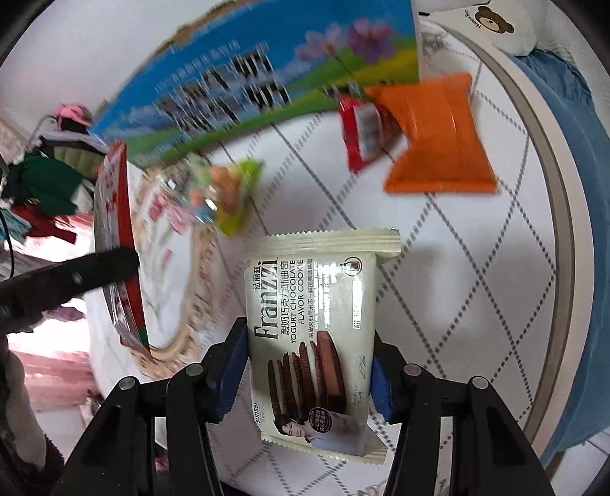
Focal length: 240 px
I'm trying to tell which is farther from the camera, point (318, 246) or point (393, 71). point (393, 71)
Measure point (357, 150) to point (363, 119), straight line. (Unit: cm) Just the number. 2.5
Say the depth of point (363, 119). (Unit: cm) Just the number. 15.4
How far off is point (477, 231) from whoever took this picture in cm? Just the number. 14.3
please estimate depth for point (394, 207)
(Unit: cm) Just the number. 17.0
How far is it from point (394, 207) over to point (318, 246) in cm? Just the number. 10.0
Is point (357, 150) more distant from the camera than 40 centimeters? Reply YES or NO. NO
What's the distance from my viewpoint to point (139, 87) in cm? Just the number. 14.4
